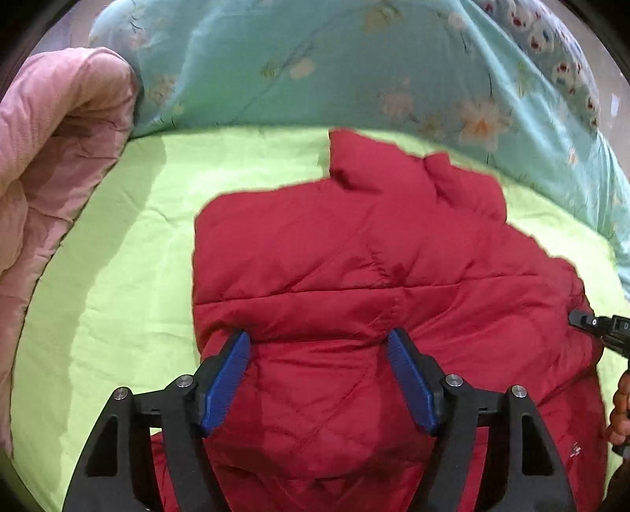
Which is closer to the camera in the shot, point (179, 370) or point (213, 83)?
point (179, 370)

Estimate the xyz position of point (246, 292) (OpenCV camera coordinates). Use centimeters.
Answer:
(-3.9, 1.7, 13.0)

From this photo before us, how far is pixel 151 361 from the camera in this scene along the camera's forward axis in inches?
5.99

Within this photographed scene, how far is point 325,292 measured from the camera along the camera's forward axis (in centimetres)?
13.2

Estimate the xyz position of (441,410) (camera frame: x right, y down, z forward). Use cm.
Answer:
(4.1, 5.0, 6.2)

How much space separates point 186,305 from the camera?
0.18 metres

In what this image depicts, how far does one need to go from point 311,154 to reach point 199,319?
8.63 inches

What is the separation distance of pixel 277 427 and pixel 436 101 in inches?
15.00

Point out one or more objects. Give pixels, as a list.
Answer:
- lime-green bed sheet (118, 276)
- rolled teal floral quilt (315, 67)
- bundled pink quilted blanket (51, 158)
- collar (394, 173)

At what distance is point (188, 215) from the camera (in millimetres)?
219

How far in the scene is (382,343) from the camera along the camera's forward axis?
0.455 ft

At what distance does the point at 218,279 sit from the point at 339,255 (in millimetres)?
70

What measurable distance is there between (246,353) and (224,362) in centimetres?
2.5

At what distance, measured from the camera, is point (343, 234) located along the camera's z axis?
0.15 meters

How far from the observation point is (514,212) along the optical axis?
1.036 feet

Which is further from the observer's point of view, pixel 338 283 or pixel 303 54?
pixel 303 54

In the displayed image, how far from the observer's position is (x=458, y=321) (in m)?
0.14

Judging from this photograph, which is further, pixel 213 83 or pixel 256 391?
pixel 213 83
